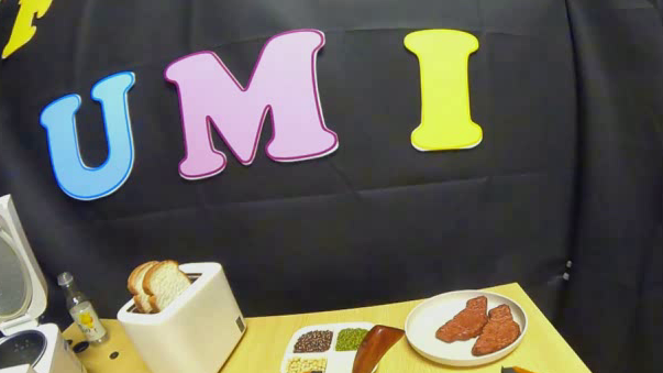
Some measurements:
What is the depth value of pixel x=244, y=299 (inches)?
31.1 inches
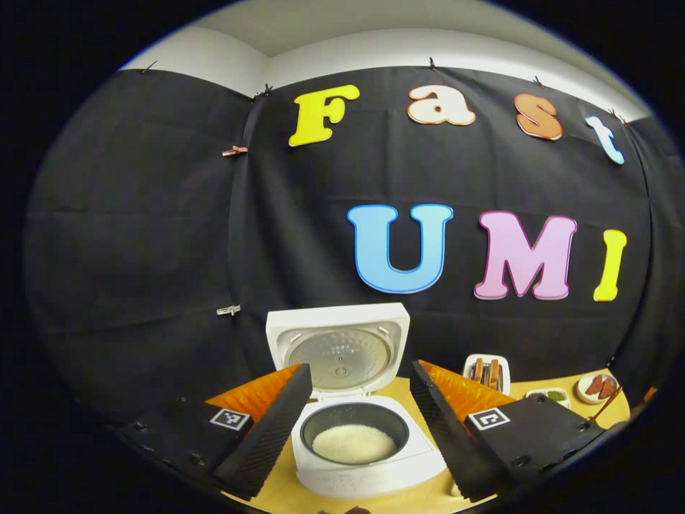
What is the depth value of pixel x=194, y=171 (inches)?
26.7 inches
